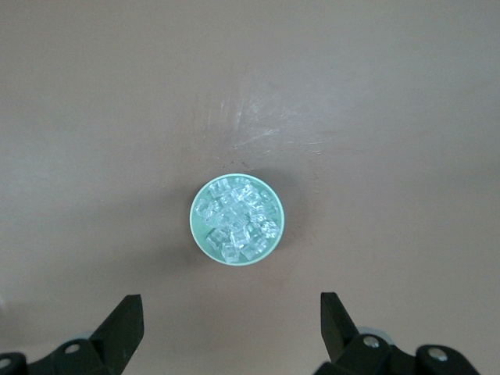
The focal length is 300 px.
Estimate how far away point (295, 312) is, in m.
0.506
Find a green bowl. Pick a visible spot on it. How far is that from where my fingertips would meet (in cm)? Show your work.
Where the fingertips would meet: at (231, 298), depth: about 16.4 cm
Green bowl: at (200, 230), depth: about 44.0 cm
Forward = object depth - fingertip depth = 44.0 - 16.4 = 27.6 cm
Right of the fingertips: about -6.4 cm
Down from the fingertips: about 0.0 cm
Straight-line distance = sqrt(forward^2 + right^2 + down^2) = sqrt(27.6^2 + (-6.4)^2 + 0.0^2) = 28.3 cm
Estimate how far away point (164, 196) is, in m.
0.481
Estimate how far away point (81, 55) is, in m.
0.451
